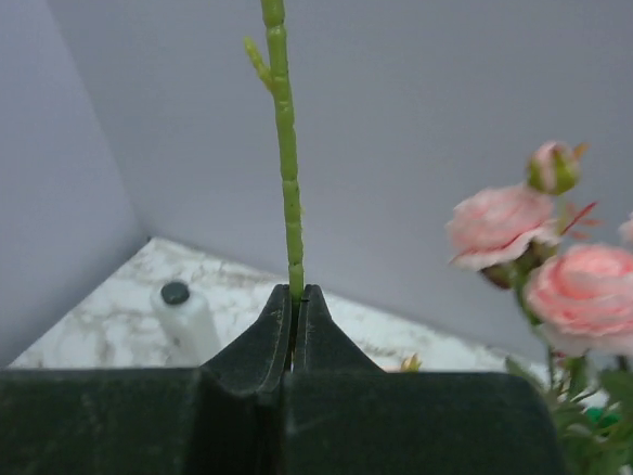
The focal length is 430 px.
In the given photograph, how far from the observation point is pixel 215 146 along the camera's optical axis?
68.0 centimetres

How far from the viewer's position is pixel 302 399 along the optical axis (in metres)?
0.03

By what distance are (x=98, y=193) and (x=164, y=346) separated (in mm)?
328

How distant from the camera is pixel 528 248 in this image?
0.27 m

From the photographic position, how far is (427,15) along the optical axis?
0.43 m

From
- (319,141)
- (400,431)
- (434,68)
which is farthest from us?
(319,141)

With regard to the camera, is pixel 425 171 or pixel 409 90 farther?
pixel 425 171

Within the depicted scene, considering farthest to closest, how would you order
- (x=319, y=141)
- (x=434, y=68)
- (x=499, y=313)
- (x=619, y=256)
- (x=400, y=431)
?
(x=499, y=313), (x=319, y=141), (x=434, y=68), (x=619, y=256), (x=400, y=431)

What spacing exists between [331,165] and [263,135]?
110 millimetres

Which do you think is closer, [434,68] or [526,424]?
[526,424]

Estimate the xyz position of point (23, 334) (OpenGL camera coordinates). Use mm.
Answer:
(-511, -169, -733)

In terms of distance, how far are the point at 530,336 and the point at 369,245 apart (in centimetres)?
27.7

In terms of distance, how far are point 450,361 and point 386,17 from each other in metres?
0.49

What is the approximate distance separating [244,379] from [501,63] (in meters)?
0.46

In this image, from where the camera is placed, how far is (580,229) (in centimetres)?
49.6

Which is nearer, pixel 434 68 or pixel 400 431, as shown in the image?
pixel 400 431

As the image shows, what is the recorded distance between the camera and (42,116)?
0.68 meters

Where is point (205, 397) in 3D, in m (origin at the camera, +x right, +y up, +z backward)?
(-0.010, -0.015, -0.039)

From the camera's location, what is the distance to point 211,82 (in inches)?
23.82

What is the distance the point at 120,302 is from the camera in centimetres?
77.8

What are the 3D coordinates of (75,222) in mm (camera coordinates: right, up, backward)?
(-442, 27, -774)

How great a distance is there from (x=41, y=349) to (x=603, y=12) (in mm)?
875

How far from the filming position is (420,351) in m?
0.67
